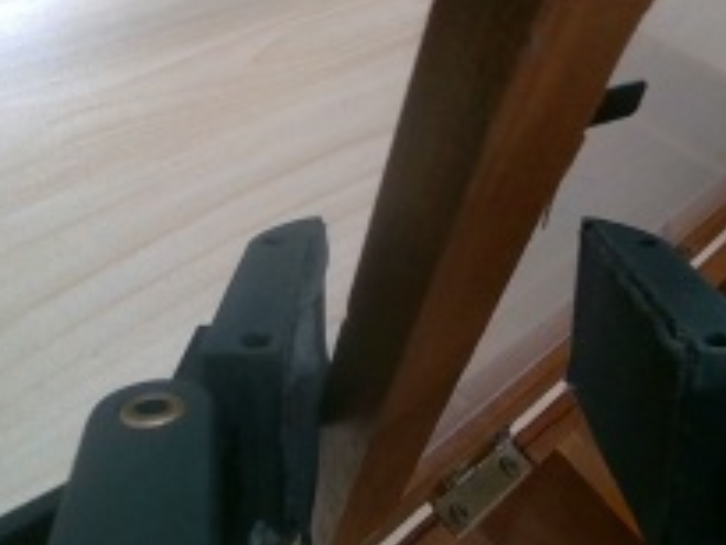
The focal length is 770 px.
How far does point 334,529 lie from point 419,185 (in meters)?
0.054

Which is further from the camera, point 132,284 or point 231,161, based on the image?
point 231,161

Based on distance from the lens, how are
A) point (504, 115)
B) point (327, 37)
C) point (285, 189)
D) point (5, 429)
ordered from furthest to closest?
1. point (327, 37)
2. point (285, 189)
3. point (5, 429)
4. point (504, 115)

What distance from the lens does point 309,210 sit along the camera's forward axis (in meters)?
0.255

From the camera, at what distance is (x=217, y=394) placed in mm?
74

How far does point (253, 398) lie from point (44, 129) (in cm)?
20.2

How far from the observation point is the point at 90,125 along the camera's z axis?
9.87 inches

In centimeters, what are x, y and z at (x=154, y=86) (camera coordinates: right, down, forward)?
(-7.3, -6.6, 26.9)

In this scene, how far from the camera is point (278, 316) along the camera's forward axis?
0.261ft

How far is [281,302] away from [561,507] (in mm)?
118

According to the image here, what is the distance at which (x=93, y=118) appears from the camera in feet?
0.831

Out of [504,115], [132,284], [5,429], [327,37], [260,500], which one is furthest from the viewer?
[327,37]

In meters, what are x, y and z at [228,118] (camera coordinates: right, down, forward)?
(-0.047, -0.054, 0.269)

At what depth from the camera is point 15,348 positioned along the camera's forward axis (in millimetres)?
201

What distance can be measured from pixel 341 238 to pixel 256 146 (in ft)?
0.152

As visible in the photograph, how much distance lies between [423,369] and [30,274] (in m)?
0.165

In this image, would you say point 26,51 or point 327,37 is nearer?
point 26,51

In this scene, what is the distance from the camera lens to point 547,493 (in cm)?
17.7

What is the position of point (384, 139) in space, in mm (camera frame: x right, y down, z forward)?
(8, -50, 286)

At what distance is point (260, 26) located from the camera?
0.305 meters

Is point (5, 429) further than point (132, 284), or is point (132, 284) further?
point (132, 284)

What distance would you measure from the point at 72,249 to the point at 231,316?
6.25 inches

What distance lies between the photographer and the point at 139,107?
0.261 m
